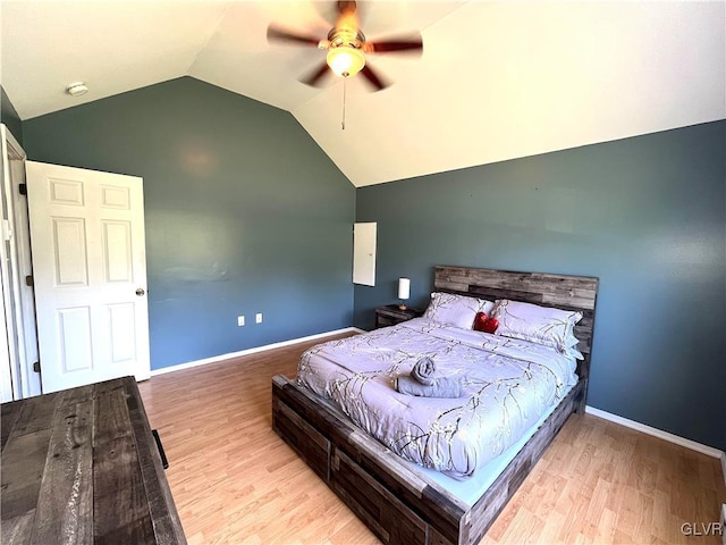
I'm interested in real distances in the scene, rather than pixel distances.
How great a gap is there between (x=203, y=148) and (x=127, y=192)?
935 millimetres

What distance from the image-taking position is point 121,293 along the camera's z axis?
2.91 meters

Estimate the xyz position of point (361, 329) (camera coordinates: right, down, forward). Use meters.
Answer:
(-0.03, 0.93, 4.96)

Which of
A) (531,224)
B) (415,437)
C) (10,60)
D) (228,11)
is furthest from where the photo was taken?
(531,224)

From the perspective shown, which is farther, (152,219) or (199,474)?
(152,219)

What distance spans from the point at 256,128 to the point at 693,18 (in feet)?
12.5

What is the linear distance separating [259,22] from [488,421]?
3.06 m

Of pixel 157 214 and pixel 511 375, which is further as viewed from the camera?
pixel 157 214

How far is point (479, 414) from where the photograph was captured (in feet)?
4.93

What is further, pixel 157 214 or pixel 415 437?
pixel 157 214

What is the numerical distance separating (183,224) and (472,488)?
3.49 metres

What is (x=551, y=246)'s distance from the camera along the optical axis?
9.68 feet

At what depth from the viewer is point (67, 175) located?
2.59 m

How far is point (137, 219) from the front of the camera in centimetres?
296

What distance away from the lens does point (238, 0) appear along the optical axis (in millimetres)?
2049

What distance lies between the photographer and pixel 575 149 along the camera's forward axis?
9.05ft

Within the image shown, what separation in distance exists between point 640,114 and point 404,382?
8.78ft

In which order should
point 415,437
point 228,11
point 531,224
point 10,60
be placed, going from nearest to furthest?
point 415,437 → point 10,60 → point 228,11 → point 531,224

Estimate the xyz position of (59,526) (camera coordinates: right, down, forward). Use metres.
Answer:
(-0.71, 0.60, 0.72)

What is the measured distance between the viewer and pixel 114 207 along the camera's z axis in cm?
283

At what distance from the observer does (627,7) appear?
71.2 inches

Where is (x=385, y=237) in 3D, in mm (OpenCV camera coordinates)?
(327, -511, 4523)

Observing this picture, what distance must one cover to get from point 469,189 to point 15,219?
161 inches
